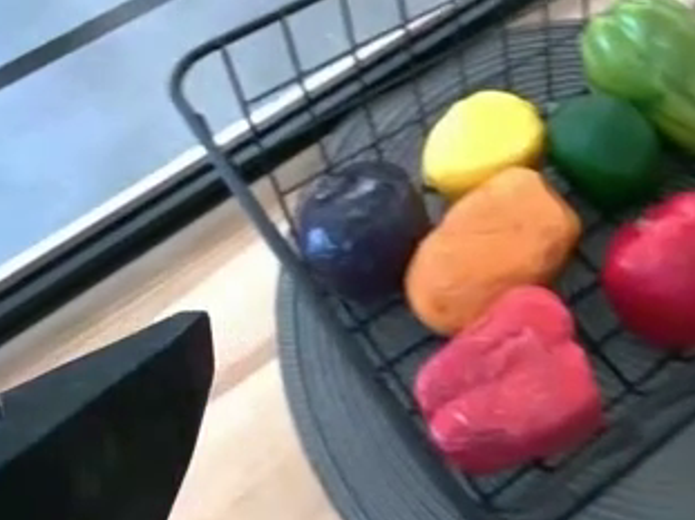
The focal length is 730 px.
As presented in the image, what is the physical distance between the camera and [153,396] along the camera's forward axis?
90 mm

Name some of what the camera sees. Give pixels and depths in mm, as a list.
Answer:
- orange fruit (490, 242): 311 mm

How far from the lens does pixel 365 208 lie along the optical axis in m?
0.325

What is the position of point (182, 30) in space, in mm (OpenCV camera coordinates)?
(-387, -547, 1740)

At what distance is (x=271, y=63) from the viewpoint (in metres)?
1.644

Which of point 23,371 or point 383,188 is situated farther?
point 23,371

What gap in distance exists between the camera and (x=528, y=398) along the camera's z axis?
0.892ft

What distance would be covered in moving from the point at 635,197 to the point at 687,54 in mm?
75

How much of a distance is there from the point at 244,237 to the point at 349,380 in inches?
4.02

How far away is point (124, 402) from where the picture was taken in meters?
0.083

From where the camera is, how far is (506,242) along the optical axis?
310mm

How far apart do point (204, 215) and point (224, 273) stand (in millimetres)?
40

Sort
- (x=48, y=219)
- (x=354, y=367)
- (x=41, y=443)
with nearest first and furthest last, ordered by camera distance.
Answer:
(x=41, y=443)
(x=354, y=367)
(x=48, y=219)

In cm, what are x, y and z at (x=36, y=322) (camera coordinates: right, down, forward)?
(-15.5, 3.1, 38.4)

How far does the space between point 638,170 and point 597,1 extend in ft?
0.572

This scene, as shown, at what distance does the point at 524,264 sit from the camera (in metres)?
0.306

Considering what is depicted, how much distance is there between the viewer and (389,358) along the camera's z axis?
1.134 ft

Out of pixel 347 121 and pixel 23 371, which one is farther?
pixel 347 121
